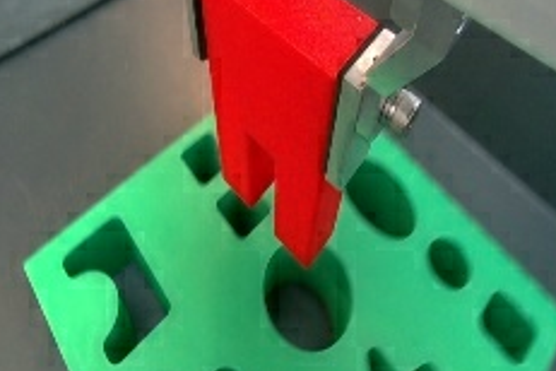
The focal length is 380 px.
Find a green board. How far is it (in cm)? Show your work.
Position in the image: (193, 343)
Endpoints: (39, 301), (549, 301)
Apparent size = 549 - 39 = 510 px
True size ≈ 29.9 cm
Distance = focal length × true size / apparent size = 380 × 29.9 / 510 = 22.3 cm
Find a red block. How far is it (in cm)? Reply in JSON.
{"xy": [280, 42], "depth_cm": 11.8}
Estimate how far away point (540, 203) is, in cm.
31.7
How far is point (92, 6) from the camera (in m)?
0.396
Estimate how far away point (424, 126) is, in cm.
35.0
